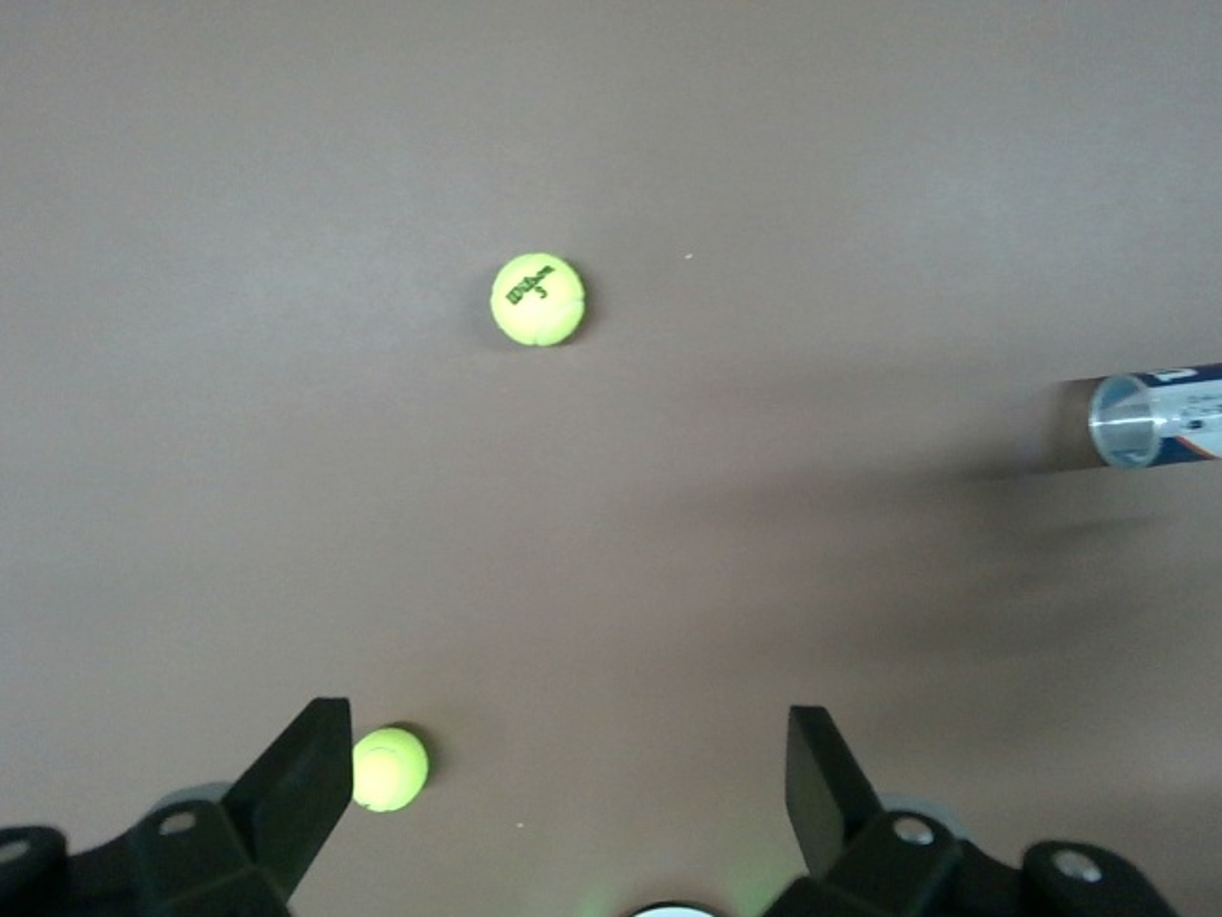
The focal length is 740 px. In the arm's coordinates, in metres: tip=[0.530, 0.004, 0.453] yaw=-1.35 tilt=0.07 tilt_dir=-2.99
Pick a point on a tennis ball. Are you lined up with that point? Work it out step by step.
Tennis ball: at (537, 287)
Spot straight below the gripper: (607, 454)
Error right in the picture ≈ -0.046 m
Error up in the picture ≈ 0.131 m
Picture right, in the arm's axes = (cos(yaw), sin(yaw)) = (cos(-1.35), sin(-1.35)) = (0.219, -0.976)
Picture up, in the arm's axes = (-sin(yaw), cos(yaw)) = (0.976, 0.219)
Move = error right × picture right + error up × picture up = -0.046 × (0.219, -0.976) + 0.131 × (0.976, 0.219) = (0.118, 0.074) m
New position = tip + move = (0.530, 0.004) + (0.118, 0.074) = (0.648, 0.078) m
Distance to move = √(0.118² + 0.074²) = 0.139 m
Lined up (within 0.02 m)? 0.139 ≥ 0.02, so no
